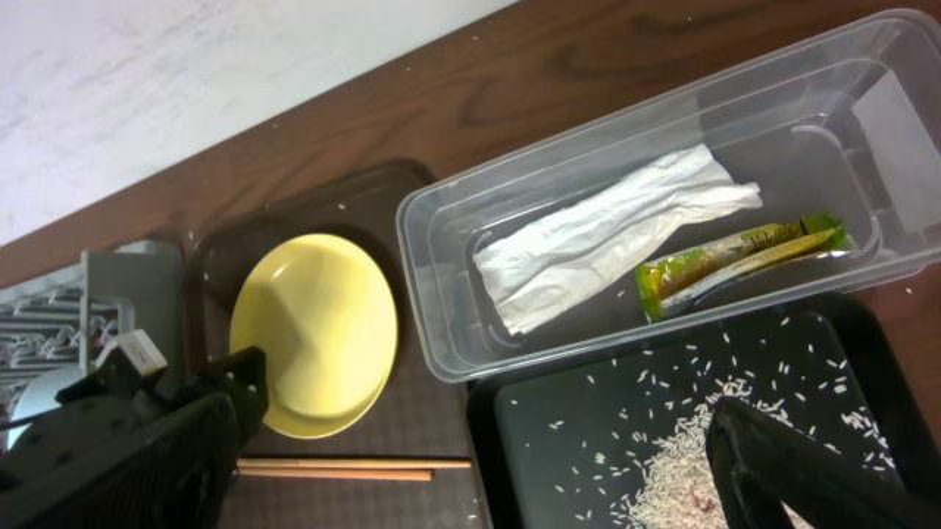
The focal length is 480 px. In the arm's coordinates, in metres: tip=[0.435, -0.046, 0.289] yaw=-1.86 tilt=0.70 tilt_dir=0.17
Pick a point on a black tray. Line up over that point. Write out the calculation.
Black tray: at (531, 453)
Going straight down, the gripper lands at: (600, 376)
Gap right in the picture ≈ -0.054 m
Gap up in the picture ≈ -0.060 m
Picture right, in the arm's axes = (cos(yaw), sin(yaw)) = (cos(-1.86), sin(-1.86)) = (-0.285, -0.958)
Picture up, in the arm's axes = (-sin(yaw), cos(yaw)) = (0.958, -0.285)
Move = gap right × picture right + gap up × picture up = -0.054 × (-0.285, -0.958) + (-0.060) × (0.958, -0.285) = (-0.042, 0.069) m
Goal = tip + move = (0.435, -0.046) + (-0.042, 0.069) = (0.393, 0.023) m
Length of the move = √((-0.042)² + 0.069²) = 0.081 m
Lined up before moving (within 0.02 m)? 0.081 ≥ 0.02, so no
